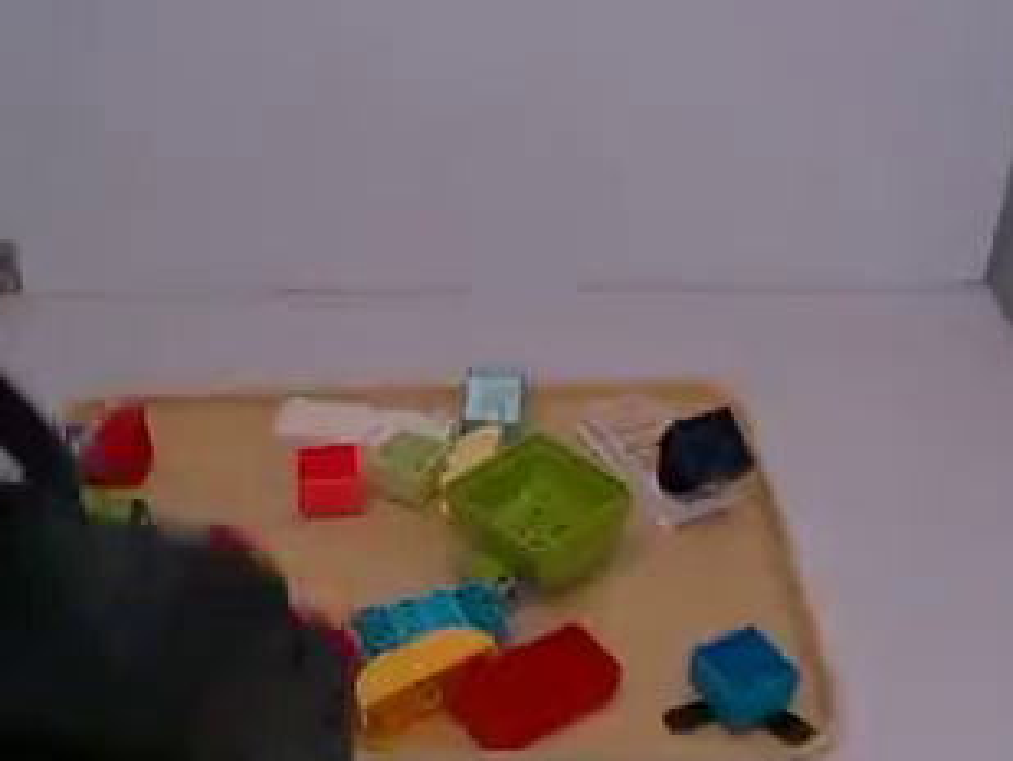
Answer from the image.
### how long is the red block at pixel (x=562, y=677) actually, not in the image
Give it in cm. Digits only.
6.6

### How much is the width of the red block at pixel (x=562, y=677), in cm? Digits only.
3.7

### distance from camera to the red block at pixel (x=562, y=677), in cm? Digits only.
53.0

